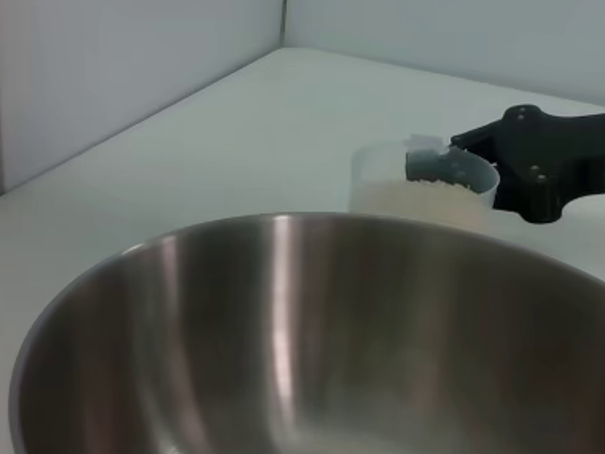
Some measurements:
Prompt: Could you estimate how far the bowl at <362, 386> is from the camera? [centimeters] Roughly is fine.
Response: Approximately 40 cm.

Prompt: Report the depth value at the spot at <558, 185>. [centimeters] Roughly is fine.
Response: Roughly 50 cm from the viewpoint.

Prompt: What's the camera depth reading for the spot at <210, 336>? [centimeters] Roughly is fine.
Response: Roughly 38 cm from the viewpoint.

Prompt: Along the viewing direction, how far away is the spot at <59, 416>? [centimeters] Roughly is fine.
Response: Approximately 31 cm.

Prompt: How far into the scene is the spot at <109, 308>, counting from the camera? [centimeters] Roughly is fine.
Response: The spot at <109, 308> sits about 34 cm away.

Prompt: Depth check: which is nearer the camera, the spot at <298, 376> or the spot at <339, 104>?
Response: The spot at <298, 376> is closest.

